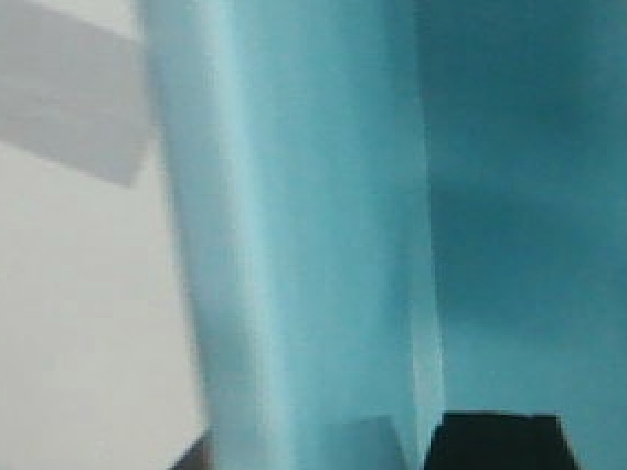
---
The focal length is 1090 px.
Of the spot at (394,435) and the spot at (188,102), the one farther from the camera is the spot at (394,435).
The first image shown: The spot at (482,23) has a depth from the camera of 5 inches.
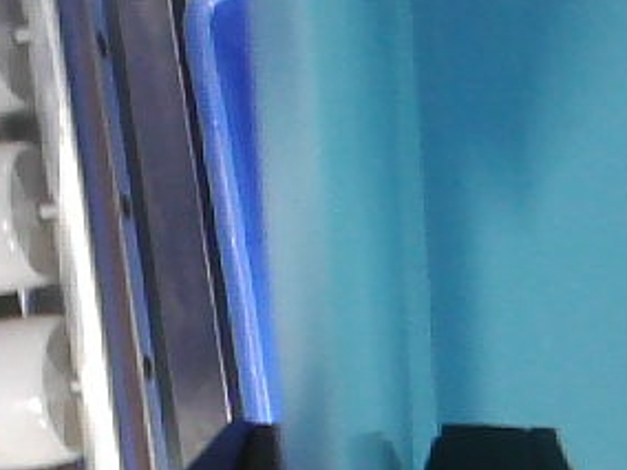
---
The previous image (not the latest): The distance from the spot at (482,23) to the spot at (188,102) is 3 inches.
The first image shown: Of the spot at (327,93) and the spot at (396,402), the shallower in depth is the spot at (327,93).
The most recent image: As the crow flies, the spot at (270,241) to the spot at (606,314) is 3 inches.
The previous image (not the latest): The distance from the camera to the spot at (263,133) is 3 inches.
